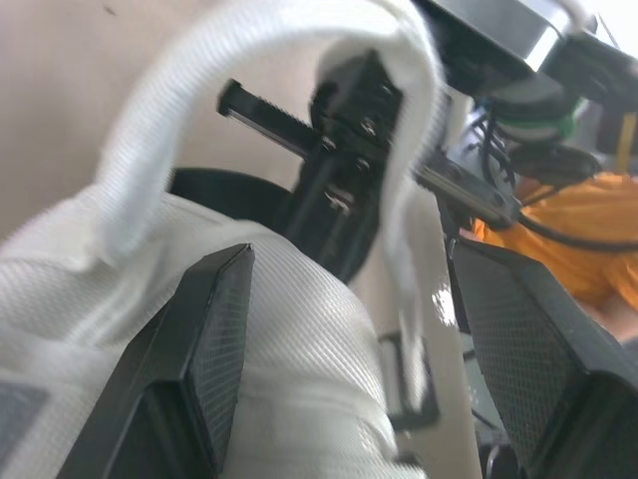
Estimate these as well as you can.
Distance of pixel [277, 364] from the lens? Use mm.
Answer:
Depth: 92 mm.
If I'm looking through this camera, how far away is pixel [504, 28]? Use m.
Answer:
I'd say 0.083 m.
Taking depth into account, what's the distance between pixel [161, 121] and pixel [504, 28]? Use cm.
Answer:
Close to 7.3 cm.
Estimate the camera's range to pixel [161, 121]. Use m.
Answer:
Maybe 0.067 m.
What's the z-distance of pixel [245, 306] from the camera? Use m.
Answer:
Around 0.093 m.
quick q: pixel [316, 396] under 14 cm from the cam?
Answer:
Yes.
